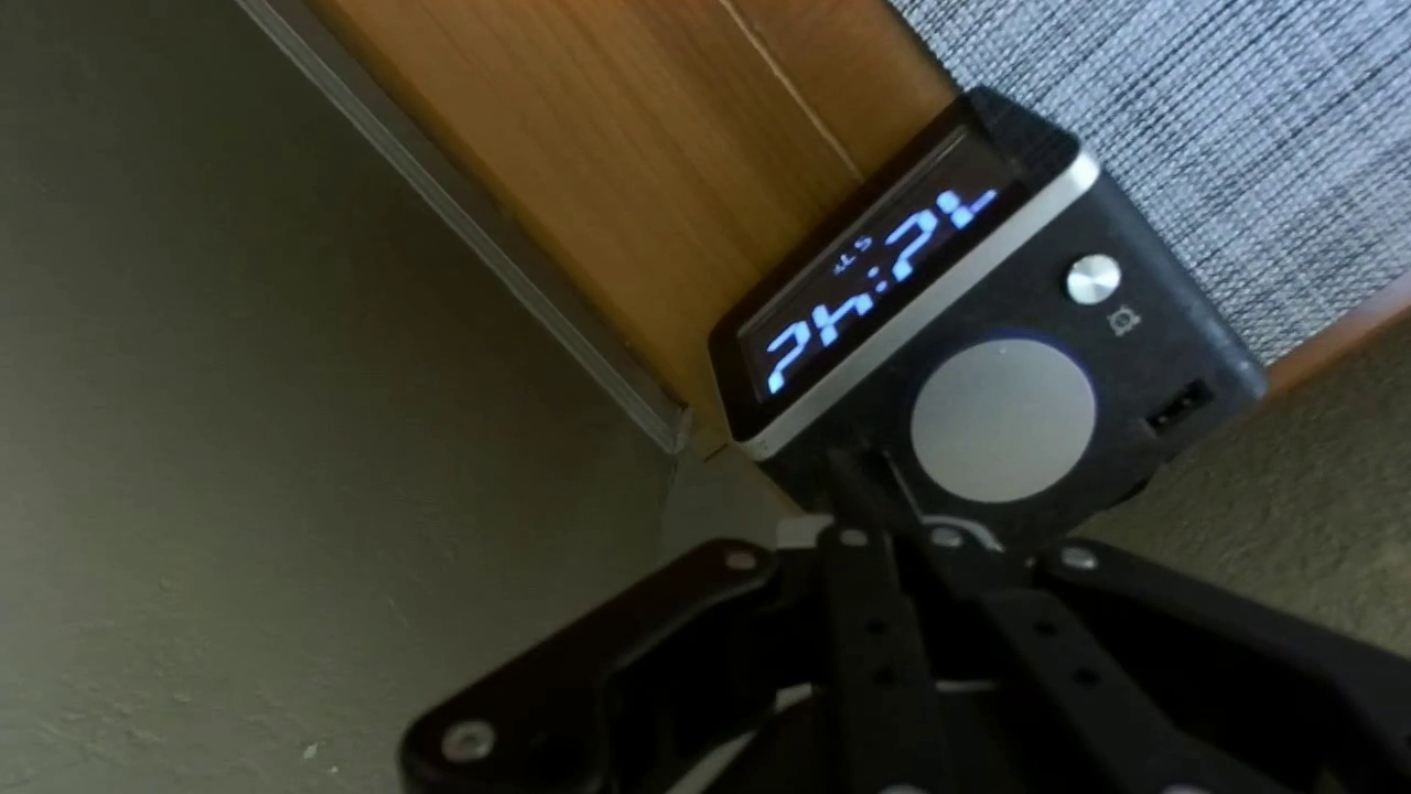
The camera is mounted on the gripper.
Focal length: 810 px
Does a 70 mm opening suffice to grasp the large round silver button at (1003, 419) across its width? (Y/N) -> Y
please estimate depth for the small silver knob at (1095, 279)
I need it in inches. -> 6.5 in
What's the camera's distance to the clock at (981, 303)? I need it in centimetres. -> 17.0 cm
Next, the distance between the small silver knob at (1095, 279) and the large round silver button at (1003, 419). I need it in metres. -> 0.034 m
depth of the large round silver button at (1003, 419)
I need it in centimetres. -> 17.7 cm
